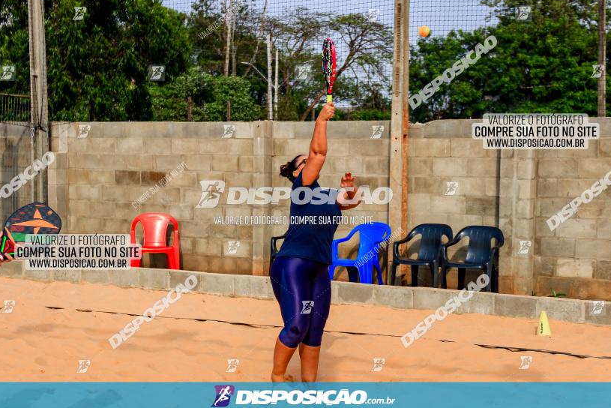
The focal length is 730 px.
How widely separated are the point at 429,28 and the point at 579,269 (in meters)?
3.66

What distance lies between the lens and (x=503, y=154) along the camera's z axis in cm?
840

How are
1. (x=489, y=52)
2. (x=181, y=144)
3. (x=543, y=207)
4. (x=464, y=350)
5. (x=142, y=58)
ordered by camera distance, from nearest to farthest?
1. (x=464, y=350)
2. (x=543, y=207)
3. (x=181, y=144)
4. (x=142, y=58)
5. (x=489, y=52)

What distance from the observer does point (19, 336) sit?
272 inches

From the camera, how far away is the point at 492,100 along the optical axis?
33.4 metres

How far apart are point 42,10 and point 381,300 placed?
6.62 metres

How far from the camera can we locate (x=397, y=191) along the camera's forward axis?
8880 mm

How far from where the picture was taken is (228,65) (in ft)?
115

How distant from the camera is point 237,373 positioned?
5.86 metres

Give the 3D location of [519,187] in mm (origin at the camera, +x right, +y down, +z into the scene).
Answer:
(2440, -192, 8307)

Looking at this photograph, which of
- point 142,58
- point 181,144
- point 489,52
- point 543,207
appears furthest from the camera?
point 489,52

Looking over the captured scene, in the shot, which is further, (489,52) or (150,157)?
(489,52)

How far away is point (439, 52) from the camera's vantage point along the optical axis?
119ft

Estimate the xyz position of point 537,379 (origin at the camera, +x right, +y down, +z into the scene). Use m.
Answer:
(1.79, 1.36, 5.62)

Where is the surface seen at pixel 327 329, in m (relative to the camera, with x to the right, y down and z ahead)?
(0.22, 1.25, 7.23)

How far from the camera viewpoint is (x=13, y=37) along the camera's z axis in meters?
19.3

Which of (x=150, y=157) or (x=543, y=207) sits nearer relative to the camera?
(x=543, y=207)

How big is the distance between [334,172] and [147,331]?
3.41m

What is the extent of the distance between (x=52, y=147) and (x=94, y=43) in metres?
8.76

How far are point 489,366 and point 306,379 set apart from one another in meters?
1.67

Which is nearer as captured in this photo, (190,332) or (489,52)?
(190,332)

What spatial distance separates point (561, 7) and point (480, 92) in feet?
19.8

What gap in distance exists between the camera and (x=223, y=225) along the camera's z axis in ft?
32.7
